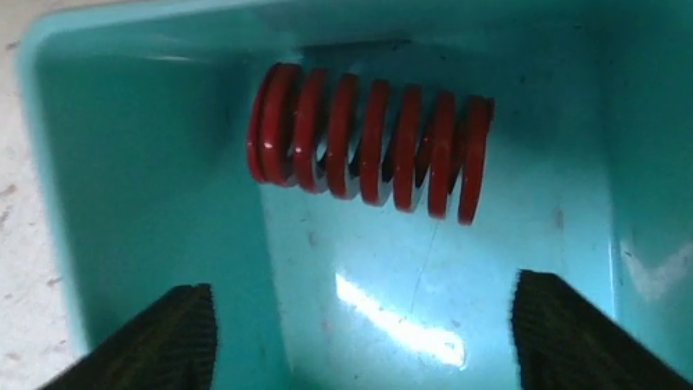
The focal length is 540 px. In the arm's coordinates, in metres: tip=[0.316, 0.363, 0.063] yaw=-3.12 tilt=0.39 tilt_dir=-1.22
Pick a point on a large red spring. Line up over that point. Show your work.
Large red spring: pixel (318, 142)
Going straight down, the gripper lands at: (382, 223)
Error right in the image ≈ -0.012 m
Error up in the image ≈ 0.024 m
Image right, in the arm's axes = (cos(yaw), sin(yaw)) = (cos(-3.12), sin(-3.12)) = (-1.000, -0.022)
Image up, in the arm's axes = (-sin(yaw), cos(yaw)) = (0.022, -1.000)
Move = error right · image right + error up · image up = -0.012 · (-1.000, -0.022) + 0.024 · (0.022, -1.000) = (0.013, -0.024) m
New position = tip + move = (0.316, 0.363) + (0.013, -0.024) = (0.329, 0.339) m
Distance to move = √(0.013² + (-0.024)²) = 0.027 m
Already lined up (within 0.02 m)? 0.027 ≥ 0.02, so no
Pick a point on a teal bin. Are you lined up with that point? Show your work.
Teal bin: pixel (633, 52)
Going straight down, the gripper lands at: (382, 223)
Error right in the image ≈ 0.057 m
Error up in the image ≈ 0.045 m
Image right, in the arm's axes = (cos(yaw), sin(yaw)) = (cos(-3.12), sin(-3.12)) = (-1.000, -0.022)
Image up, in the arm's axes = (-sin(yaw), cos(yaw)) = (0.022, -1.000)
Move = error right · image right + error up · image up = 0.057 · (-1.000, -0.022) + 0.045 · (0.022, -1.000) = (-0.056, -0.046) m
New position = tip + move = (0.316, 0.363) + (-0.056, -0.046) = (0.260, 0.317) m
Distance to move = √((-0.056)² + (-0.046)²) = 0.072 m
Lined up (within 0.02 m)? 0.072 ≥ 0.02, so no
